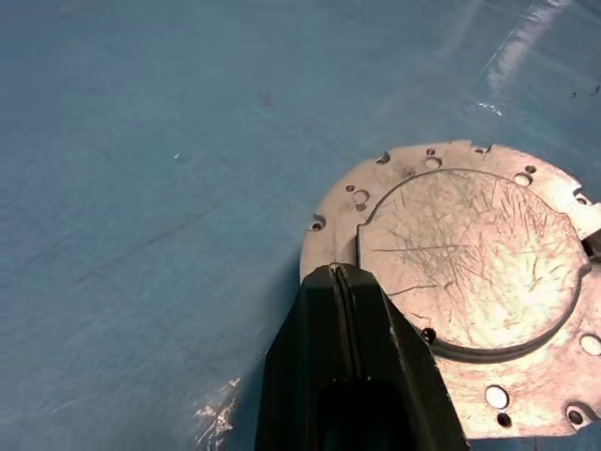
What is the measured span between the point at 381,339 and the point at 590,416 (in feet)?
0.191

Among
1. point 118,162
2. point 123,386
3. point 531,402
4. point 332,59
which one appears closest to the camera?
point 531,402

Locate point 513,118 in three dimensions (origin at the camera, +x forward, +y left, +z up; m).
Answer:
(0.264, -0.153, 0.079)

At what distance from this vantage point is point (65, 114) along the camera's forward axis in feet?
0.575

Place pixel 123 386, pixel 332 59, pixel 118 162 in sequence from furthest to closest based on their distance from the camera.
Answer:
pixel 332 59 → pixel 118 162 → pixel 123 386

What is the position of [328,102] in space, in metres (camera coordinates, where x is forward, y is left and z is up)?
(0.225, -0.016, 0.077)

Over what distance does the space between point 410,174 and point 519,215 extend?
3.5 cm

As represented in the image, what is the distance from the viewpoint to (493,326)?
9.3cm

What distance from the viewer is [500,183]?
0.386 ft

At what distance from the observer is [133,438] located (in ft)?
0.353

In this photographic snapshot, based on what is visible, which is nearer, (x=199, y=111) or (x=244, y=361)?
(x=244, y=361)

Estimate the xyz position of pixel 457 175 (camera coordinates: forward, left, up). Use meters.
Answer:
(0.121, -0.051, 0.017)

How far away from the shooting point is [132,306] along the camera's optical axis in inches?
5.07

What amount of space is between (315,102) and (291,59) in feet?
0.141

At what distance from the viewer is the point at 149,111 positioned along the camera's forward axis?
0.621 feet

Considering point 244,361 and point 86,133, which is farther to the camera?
point 86,133

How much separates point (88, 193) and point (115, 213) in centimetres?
1.7

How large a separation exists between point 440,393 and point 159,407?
0.092 meters

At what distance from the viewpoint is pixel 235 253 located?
151mm

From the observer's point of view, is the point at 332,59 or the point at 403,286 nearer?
the point at 403,286

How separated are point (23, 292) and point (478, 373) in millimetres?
143

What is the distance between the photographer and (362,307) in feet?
0.244

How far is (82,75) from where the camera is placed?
19.1 centimetres
